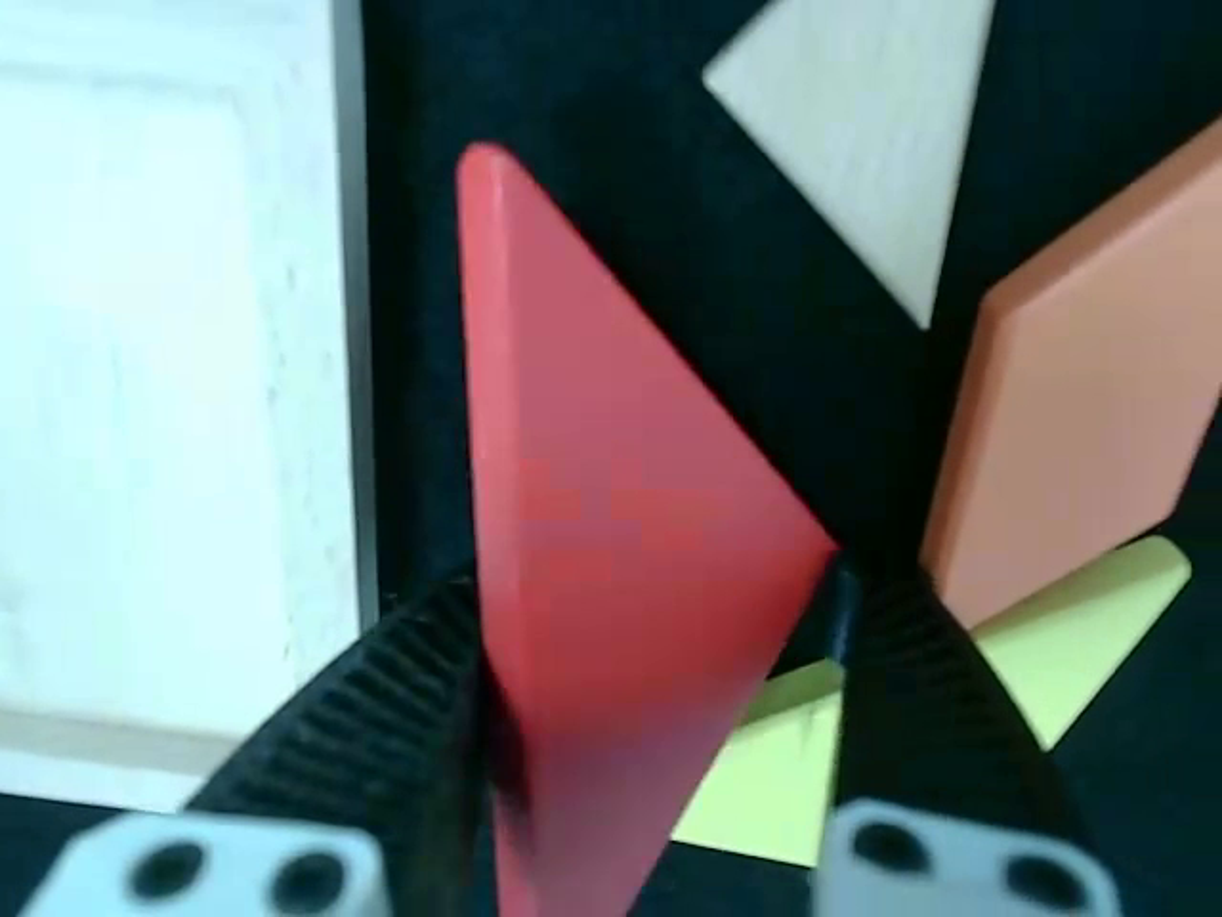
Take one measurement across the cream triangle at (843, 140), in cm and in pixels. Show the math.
Actual size ≈ 2.3 cm
Endpoints: (735, 119), (961, 165)
Size in the image = √((961 - 735)² + (165 - 119)²) = 231 px
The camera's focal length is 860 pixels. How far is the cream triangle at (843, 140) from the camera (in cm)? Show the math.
Depth = focal length × actual size / size in the image = 860 × 2.3 / 231 = 8.6 cm
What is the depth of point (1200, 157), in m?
0.09
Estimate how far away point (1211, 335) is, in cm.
9.3
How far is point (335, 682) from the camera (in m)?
0.10
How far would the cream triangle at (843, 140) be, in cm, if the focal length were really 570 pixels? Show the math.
Depth = focal length × actual size / size in the image = 570 × 2.3 / 231 = 5.7 cm
